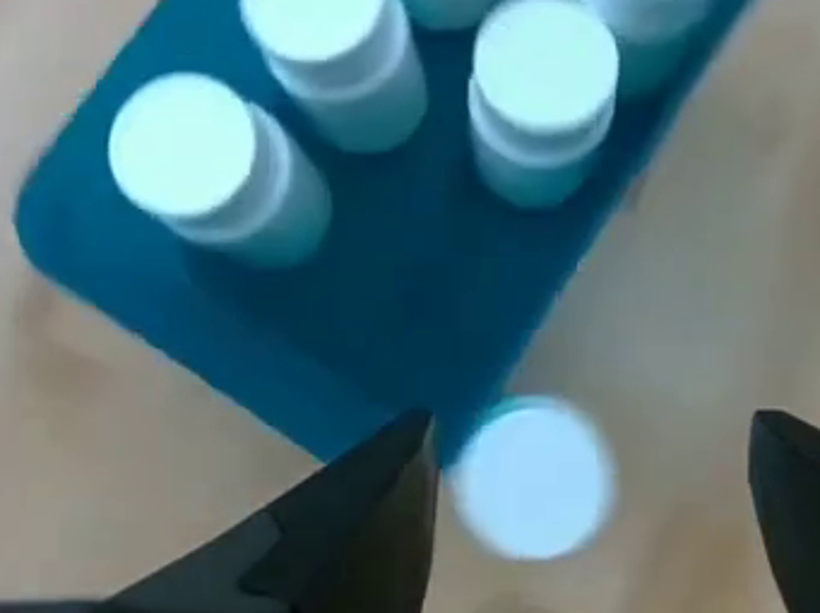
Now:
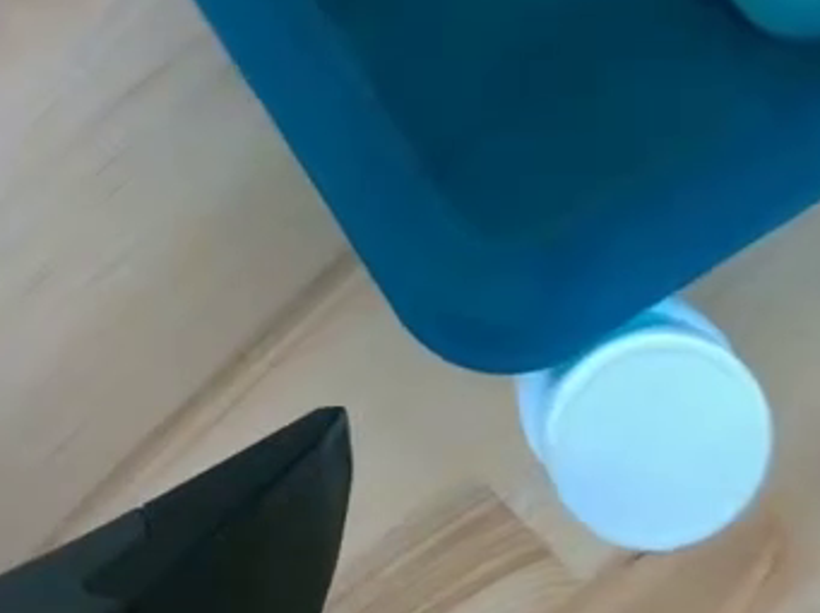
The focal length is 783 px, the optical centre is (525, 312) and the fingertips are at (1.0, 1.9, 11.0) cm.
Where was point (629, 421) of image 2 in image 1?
[514, 473]
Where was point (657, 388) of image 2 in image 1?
[521, 445]
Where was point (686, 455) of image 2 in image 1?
[559, 477]
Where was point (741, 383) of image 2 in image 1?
[569, 418]
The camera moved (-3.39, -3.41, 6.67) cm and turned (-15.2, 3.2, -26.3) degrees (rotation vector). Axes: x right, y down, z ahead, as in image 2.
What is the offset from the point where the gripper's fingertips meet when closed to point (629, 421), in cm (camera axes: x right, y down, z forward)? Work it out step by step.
Same point in image 1: (514, 473)
Lens distortion: small
With the camera's turn undone = (514, 473) rotated by (15.2, -3.2, 26.3) degrees = (449, 239)
Parallax in y = 239 - 421 = -182 px
Pixels from centre = 239 - 312 = -73 px
Depth = (focal length · move down - pixels from centre · move ahead) / parallax = (783 · (-3.41) - (-73) · 6.67) / (-182) = (-2670.03 - (-486.91)) / (-182) = -2183.12 / (-182) = 12.0 cm
Right of the camera = (x - centre x) · depth / focal length = (629 - 525) · 12.0 / 783 = 1.6 cm
Down from the camera = (y - centre y) · depth / focal length = (421 - 312) · 12.0 / 783 = 1.7 cm
Offset = (right, down, depth) - fingertips = (1.6, 1.7, 12.0) - (1.0, 1.9, 11.0) = (0.6, -0.2, 1.0) cm
If I closed now, would that point be between the fingertips? maybe
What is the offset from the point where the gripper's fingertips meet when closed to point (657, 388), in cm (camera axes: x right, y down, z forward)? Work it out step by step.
Same point in image 1: (521, 445)
Lens distortion: small
With the camera's turn undone = (521, 445) rotated by (15.2, -3.2, 26.3) degrees = (467, 218)
Parallax in x = 467 - 657 = -190 px
Pixels from centre = 467 - 525 = -58 px
Depth = (focal length · move right - pixels from centre · move ahead) / parallax = (783 · (-3.39) - (-58) · 6.67) / (-190) = (-2654.37 - (-386.86)) / (-190) = -2267.51 / (-190) = 11.9 cm
Right of the camera = (x - centre x) · depth / focal length = (657 - 525) · 11.9 / 783 = 2.0 cm
Down from the camera = (y - centre y) · depth / focal length = (388 - 312) · 11.9 / 783 = 1.2 cm
Offset = (right, down, depth) - fingertips = (2.0, 1.2, 11.9) - (1.0, 1.9, 11.0) = (1.0, -0.7, 0.9) cm
If I closed now, would that point be between the fingertips? maybe
